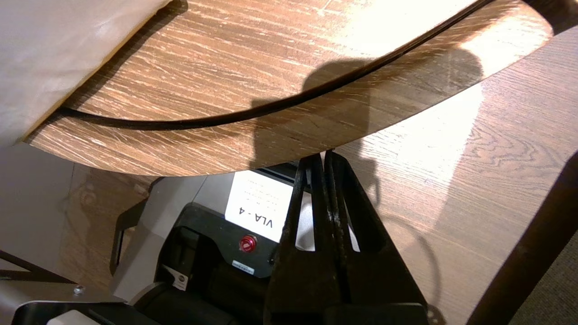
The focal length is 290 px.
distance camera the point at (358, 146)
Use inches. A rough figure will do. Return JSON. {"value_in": 28}
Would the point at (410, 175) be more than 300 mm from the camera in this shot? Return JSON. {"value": true}
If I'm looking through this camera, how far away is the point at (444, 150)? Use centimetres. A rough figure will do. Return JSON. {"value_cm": 66}
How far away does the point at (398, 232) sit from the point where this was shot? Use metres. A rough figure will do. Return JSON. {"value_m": 0.71}
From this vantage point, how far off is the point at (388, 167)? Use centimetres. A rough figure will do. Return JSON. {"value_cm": 70}
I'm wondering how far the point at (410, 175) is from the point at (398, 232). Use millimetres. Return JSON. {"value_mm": 144}
